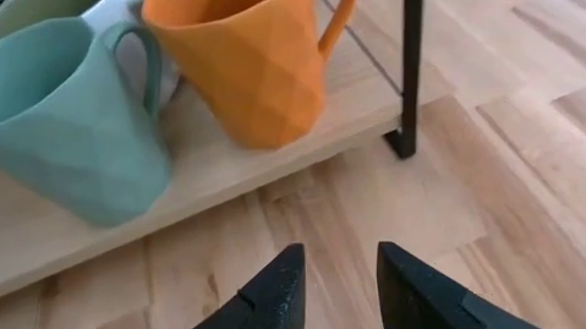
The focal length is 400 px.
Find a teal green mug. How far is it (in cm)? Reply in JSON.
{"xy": [61, 91], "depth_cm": 17.6}
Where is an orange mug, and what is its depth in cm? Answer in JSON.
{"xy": [230, 20], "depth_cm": 17.7}
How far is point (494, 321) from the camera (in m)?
0.064
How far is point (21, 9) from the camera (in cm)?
28.1
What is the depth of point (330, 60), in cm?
29.9
